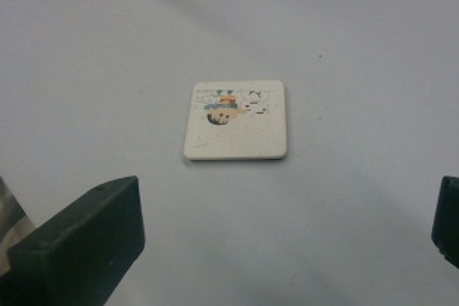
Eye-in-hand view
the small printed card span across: 5.7cm
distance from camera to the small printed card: 18.2cm
